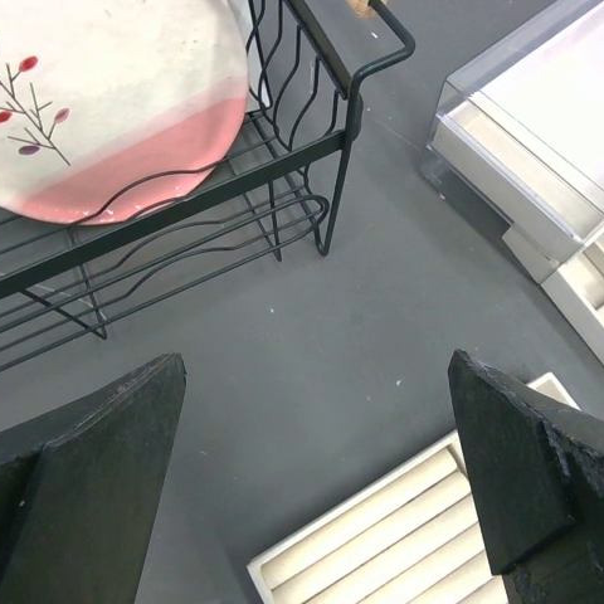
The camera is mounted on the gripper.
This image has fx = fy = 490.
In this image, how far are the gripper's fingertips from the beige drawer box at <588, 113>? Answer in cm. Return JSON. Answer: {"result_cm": 34}
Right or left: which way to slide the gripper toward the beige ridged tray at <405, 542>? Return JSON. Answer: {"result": "right"}
